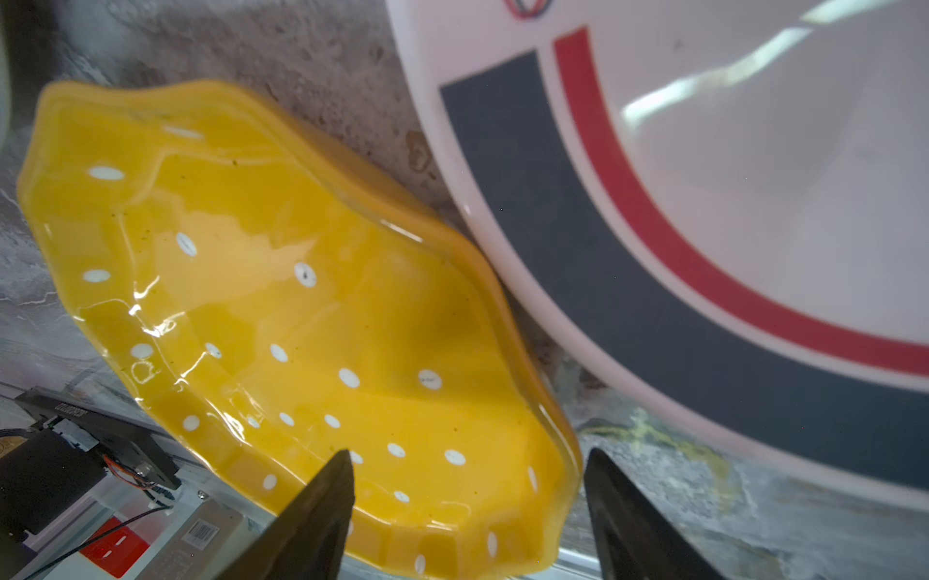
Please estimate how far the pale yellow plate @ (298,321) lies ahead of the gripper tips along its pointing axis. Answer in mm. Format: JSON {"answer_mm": 32}
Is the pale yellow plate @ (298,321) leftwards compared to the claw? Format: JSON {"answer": true}
